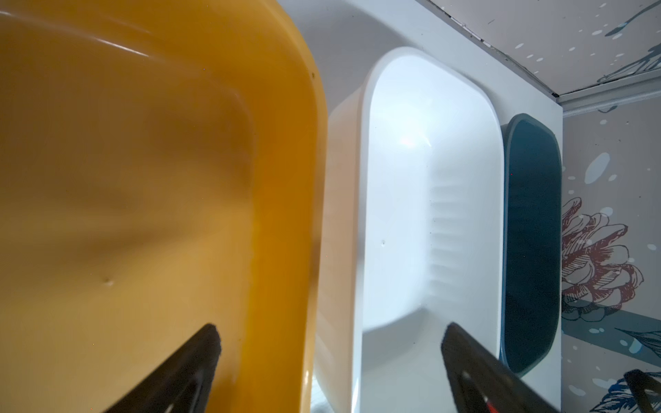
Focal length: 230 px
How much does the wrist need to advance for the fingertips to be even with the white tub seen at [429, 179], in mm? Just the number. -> 167
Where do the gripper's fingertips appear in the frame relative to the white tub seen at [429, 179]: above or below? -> below
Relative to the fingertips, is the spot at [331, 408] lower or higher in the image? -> lower
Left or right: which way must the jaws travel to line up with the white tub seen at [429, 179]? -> right
